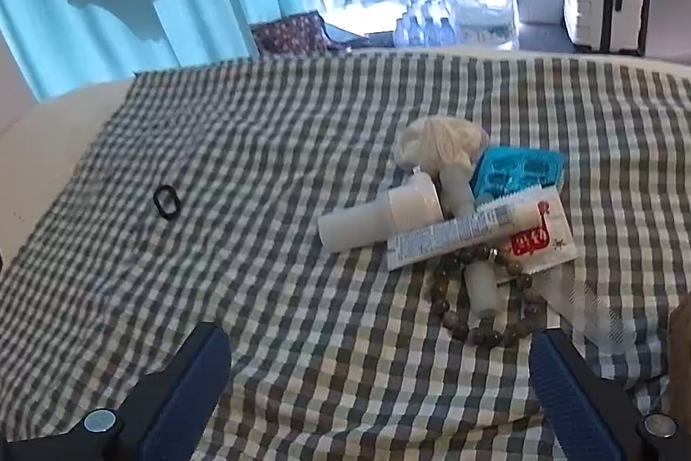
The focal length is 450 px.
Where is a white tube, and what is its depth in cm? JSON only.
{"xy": [448, 239], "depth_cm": 32.0}
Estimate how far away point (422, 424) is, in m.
0.255
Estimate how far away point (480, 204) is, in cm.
35.0
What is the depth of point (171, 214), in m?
0.431
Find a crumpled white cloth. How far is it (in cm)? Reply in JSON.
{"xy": [441, 142], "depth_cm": 35.8}
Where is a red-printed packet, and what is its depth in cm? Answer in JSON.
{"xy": [540, 241], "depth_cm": 31.3}
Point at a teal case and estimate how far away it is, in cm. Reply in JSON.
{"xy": [518, 173], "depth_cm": 34.6}
